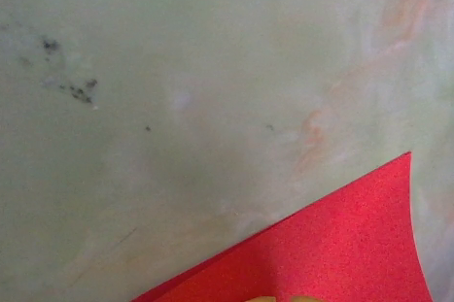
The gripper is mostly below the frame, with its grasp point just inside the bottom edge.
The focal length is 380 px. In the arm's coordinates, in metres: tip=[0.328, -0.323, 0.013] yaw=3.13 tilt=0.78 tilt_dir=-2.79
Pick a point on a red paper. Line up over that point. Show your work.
Red paper: pixel (342, 251)
Where the gripper would land: (281, 290)
Offset right in the picture ~ 0.023 m
Offset up in the picture ~ 0.003 m
Picture right, in the arm's axes = (cos(yaw), sin(yaw)) = (cos(3.13), sin(3.13)) = (-1.000, 0.012)
Picture up, in the arm's axes = (-sin(yaw), cos(yaw)) = (-0.012, -1.000)
Move = offset right * picture right + offset up * picture up = 0.023 * (-1.000, 0.012) + 0.003 * (-0.012, -1.000) = (-0.023, -0.003) m
Goal = tip + move = (0.328, -0.323) + (-0.023, -0.003) = (0.305, -0.326) m
Distance to move = sqrt((-0.023)**2 + (-0.003)**2) = 0.023 m
Already lined up (within 0.02 m)? 0.023 >= 0.02, so no
